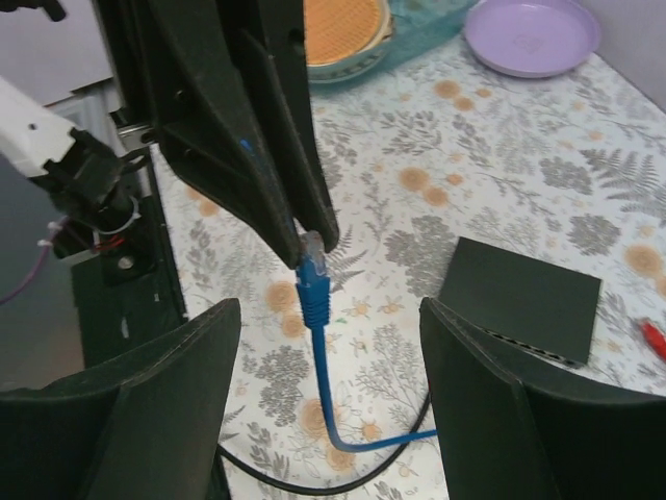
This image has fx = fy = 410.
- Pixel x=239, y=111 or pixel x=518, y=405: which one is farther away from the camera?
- Pixel x=239, y=111
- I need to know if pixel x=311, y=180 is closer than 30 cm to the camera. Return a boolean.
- True
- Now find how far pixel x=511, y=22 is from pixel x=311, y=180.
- 70.0 cm
